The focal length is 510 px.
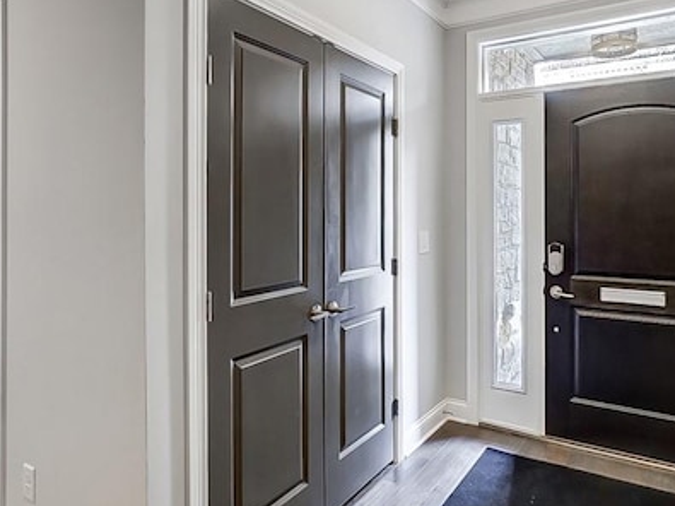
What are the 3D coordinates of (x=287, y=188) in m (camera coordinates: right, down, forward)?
(-0.18, -0.25, 1.98)

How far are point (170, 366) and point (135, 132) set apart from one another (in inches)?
27.7

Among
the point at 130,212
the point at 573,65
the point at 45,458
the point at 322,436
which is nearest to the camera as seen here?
the point at 130,212

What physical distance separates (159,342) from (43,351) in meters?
0.56

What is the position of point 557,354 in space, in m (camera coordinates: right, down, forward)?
(1.31, 0.60, 2.91)

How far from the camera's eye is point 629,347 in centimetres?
269

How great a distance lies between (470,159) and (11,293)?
8.08ft

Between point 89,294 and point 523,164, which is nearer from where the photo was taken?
point 89,294

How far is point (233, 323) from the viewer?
5.85 feet

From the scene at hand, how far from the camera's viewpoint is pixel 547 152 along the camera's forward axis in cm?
288

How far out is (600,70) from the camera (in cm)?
274

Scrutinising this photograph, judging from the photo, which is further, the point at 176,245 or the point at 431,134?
the point at 431,134

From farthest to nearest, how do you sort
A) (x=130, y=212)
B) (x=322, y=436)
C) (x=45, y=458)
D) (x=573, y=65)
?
1. (x=573, y=65)
2. (x=322, y=436)
3. (x=45, y=458)
4. (x=130, y=212)

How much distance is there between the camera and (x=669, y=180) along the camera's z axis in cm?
252

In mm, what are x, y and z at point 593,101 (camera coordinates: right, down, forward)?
(1442, -850, 2698)

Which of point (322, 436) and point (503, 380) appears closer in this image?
point (322, 436)

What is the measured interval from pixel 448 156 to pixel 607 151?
96 centimetres

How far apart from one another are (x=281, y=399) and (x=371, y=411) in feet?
2.38

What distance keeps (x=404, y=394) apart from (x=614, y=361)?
119cm

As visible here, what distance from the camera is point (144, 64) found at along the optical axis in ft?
4.90

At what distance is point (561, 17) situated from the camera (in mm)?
2786

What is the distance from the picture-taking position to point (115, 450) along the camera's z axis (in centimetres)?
163

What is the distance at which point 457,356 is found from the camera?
3.30m
